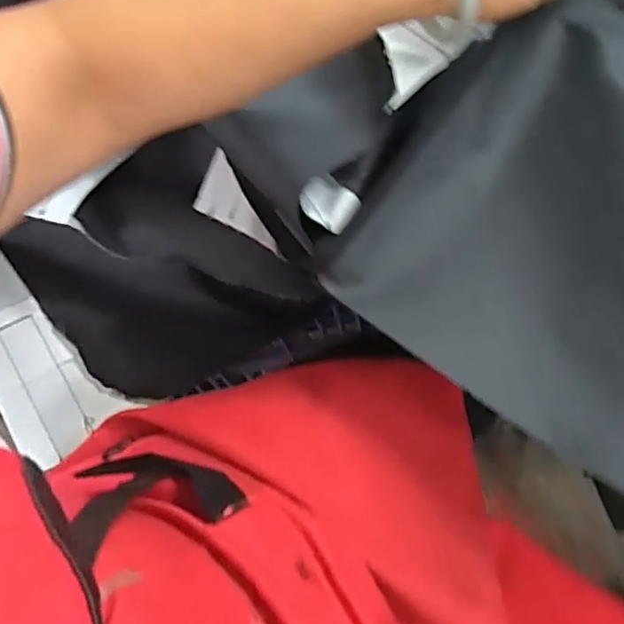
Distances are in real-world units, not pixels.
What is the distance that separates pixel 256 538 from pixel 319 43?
300mm

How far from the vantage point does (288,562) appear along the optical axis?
0.37 metres

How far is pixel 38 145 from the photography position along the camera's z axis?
0.29 metres

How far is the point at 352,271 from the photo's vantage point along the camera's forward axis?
0.40 m

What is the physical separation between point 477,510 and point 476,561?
3.6 cm

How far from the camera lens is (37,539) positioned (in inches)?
9.73

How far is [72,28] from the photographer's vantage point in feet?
0.97

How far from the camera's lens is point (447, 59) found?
0.40 meters

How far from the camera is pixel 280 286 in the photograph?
0.51 meters

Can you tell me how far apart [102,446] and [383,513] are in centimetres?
21.5

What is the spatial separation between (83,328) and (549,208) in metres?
0.47

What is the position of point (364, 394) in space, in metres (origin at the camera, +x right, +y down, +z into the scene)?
(0.044, 0.063, 0.479)

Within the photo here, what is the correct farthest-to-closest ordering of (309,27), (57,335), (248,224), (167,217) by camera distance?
(57,335)
(167,217)
(248,224)
(309,27)

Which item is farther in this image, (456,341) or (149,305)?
(149,305)

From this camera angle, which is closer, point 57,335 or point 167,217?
point 167,217

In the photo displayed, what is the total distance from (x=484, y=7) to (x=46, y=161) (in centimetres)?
27.9

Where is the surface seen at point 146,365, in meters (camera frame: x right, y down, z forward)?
(-0.164, 0.049, 0.633)

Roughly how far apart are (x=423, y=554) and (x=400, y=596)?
0.111 ft

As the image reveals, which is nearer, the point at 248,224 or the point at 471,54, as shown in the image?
the point at 471,54

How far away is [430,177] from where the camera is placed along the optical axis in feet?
1.31

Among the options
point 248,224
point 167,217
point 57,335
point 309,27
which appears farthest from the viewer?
point 57,335

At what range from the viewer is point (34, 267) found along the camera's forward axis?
64.2 cm

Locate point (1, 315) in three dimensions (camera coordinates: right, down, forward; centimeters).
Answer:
(-30.5, -0.2, 63.4)
